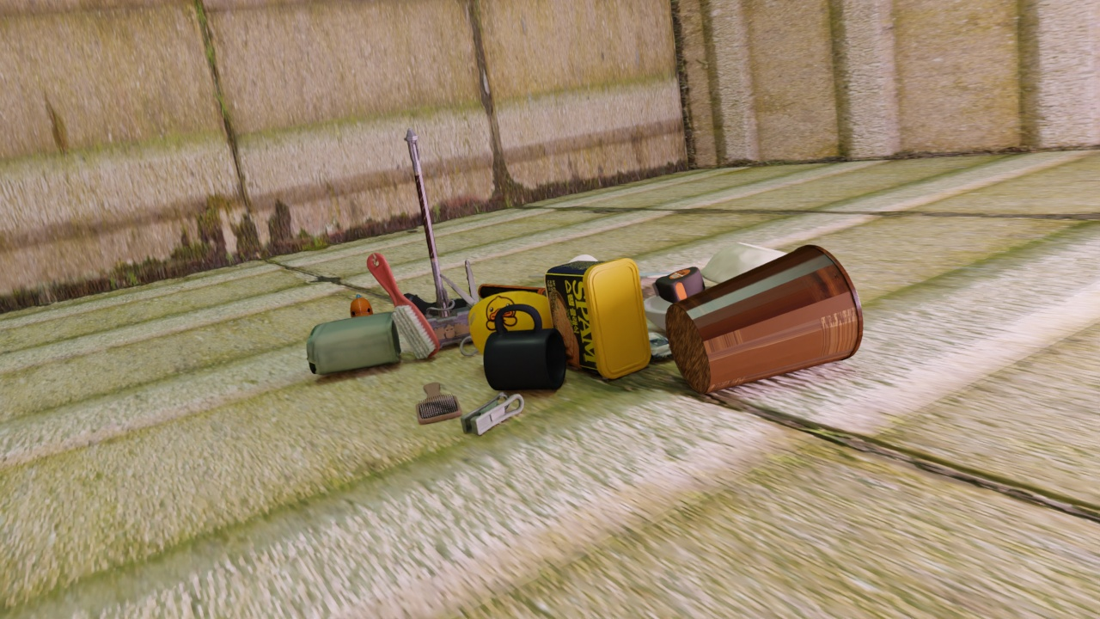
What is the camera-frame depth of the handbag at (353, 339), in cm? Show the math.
Opposite edges: (306, 351), (398, 336)
True span across the line of sight ≈ 13.5 cm
Span in the image = √((398 - 306)² + (351 - 336)²) = 93 px
Focal length ≈ 790 px
Depth = focal length · true span / span in the image = 790 · 13.5 / 93 = 114.7 cm
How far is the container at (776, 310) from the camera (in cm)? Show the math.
Opposite edges: (668, 341), (857, 293)
True span across the line of sight ≈ 20.9 cm
Span in the image = √((857 - 668)² + (341 - 293)²) = 195 px
Depth = focal length · true span / span in the image = 790 · 20.9 / 195 = 84.7 cm
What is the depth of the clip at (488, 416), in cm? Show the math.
Opposite edges: (462, 430), (522, 396)
True span across the line of sight ≈ 7.4 cm
Span in the image = √((522 - 462)² + (430 - 396)²) = 69 px
Depth = focal length · true span / span in the image = 790 · 7.4 / 69 = 84.7 cm
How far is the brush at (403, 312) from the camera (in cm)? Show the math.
Opposite edges: (376, 252), (429, 358)
True span across the line of sight ≈ 16.9 cm
Span in the image = √((429 - 376)² + (358 - 252)²) = 119 px
Depth = focal length · true span / span in the image = 790 · 16.9 / 119 = 112.2 cm
